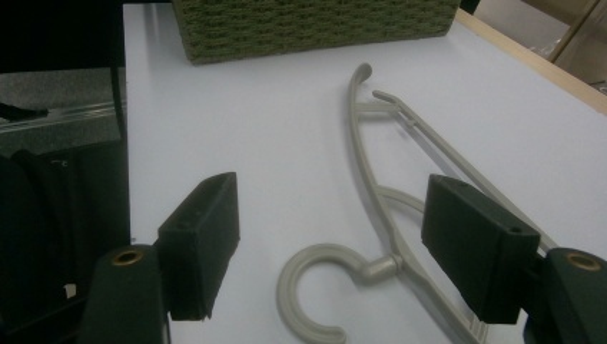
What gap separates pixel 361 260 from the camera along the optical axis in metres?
0.207

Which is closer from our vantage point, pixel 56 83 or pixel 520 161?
pixel 520 161

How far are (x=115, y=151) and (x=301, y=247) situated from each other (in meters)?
0.281

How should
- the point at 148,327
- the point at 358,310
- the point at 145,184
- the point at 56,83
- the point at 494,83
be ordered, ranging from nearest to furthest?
the point at 148,327
the point at 358,310
the point at 145,184
the point at 494,83
the point at 56,83

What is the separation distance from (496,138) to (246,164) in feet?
0.814

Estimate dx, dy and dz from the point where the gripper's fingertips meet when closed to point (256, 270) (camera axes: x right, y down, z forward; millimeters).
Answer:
(-39, 56, 93)

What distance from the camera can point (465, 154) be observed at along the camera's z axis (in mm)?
292

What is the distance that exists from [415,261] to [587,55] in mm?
1976

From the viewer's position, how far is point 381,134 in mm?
302

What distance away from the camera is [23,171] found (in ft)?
1.023

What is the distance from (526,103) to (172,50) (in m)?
0.421

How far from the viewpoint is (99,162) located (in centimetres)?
34.9

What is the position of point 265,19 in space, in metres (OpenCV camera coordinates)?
(-0.042, -0.174, 0.351)

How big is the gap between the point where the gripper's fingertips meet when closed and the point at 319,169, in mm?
155

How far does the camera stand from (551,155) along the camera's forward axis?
0.299 m

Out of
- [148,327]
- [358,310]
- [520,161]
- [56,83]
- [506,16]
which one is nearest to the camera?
[148,327]

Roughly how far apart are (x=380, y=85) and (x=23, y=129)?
54.58 inches

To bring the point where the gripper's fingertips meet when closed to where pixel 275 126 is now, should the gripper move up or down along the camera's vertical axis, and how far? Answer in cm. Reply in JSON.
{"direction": "up", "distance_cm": 5.3}

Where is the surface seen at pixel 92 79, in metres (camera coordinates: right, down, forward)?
(-0.934, -0.416, 1.370)

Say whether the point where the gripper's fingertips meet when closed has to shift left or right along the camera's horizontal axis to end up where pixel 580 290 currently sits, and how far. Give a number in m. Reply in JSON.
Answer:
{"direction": "right", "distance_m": 0.042}

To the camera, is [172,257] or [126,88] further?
[126,88]

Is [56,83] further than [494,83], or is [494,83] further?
[56,83]

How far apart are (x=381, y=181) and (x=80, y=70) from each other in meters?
1.638

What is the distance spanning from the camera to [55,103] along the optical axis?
125.1 centimetres

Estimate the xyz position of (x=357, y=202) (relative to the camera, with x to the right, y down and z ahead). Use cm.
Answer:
(4.3, 2.3, 24.6)

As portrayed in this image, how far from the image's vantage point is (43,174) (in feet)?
1.055

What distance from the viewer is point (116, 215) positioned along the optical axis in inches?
11.61
